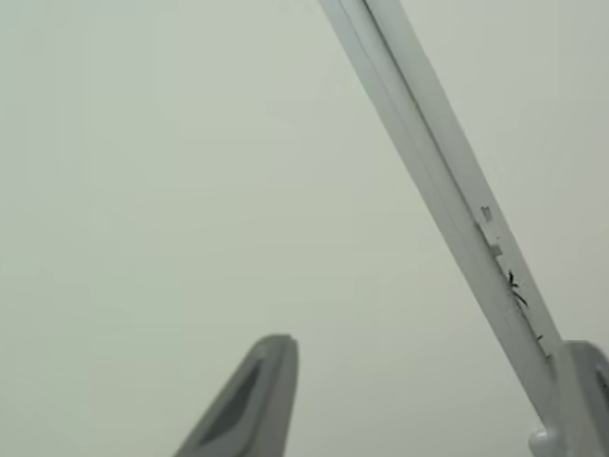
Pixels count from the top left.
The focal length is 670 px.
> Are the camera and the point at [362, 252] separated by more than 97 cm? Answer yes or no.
no
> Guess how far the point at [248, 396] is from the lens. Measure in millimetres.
Its depth is about 94 mm.
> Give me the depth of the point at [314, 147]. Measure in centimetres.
It's about 72.4 cm away.
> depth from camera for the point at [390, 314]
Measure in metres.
It's roughly 0.754 m from the lens.
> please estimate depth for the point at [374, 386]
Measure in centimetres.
80.0 cm.
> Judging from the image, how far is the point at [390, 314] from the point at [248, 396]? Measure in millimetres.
Estimated: 672 mm.
